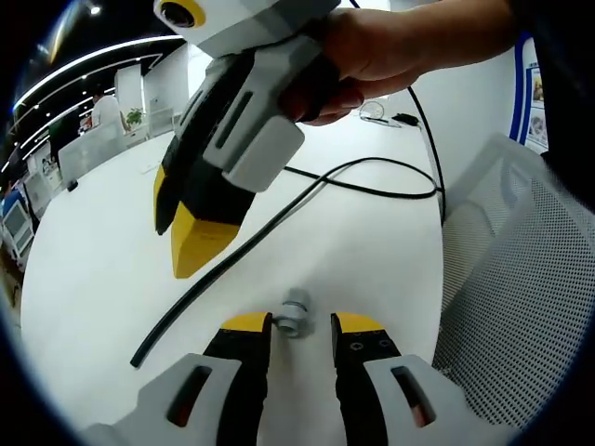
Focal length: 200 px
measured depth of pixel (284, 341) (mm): 118
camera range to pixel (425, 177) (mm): 358
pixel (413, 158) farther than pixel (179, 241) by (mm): 379
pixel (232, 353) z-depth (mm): 67
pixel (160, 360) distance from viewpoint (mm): 91
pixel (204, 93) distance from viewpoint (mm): 79
